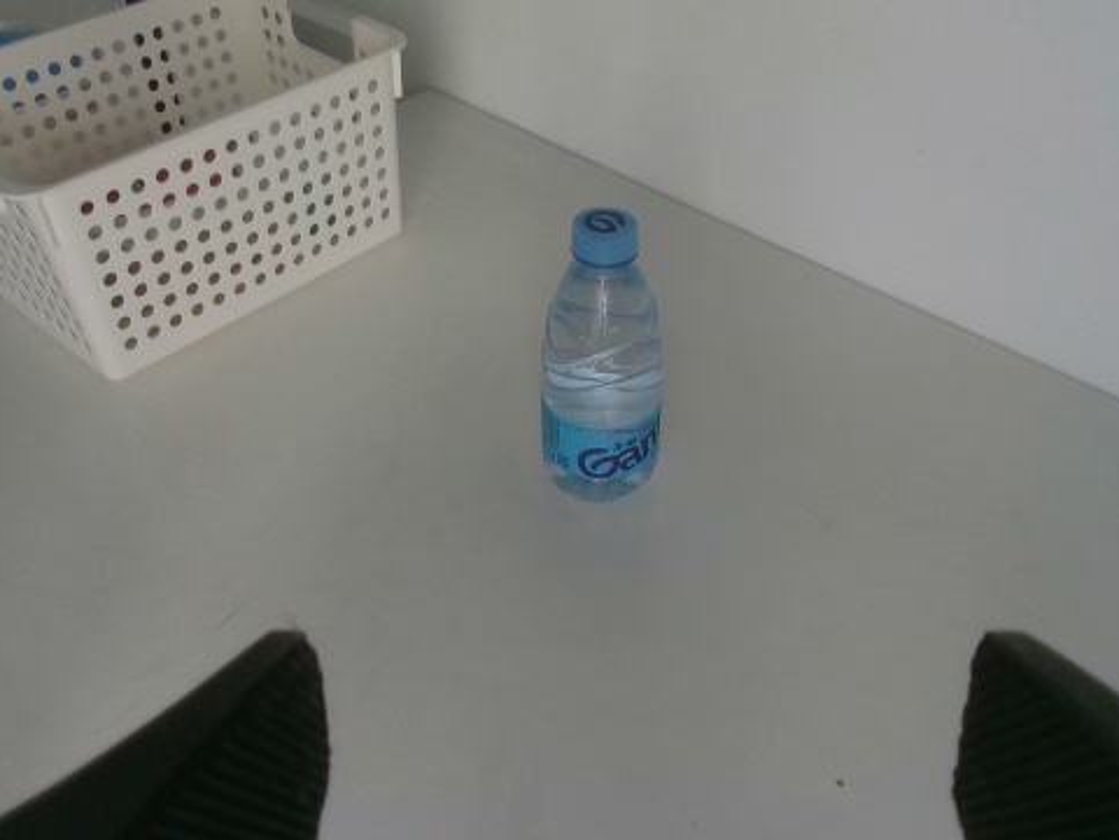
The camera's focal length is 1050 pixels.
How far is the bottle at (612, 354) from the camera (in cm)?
53.4
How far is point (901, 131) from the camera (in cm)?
66.3
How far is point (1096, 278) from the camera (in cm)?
62.7
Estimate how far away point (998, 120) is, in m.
0.614
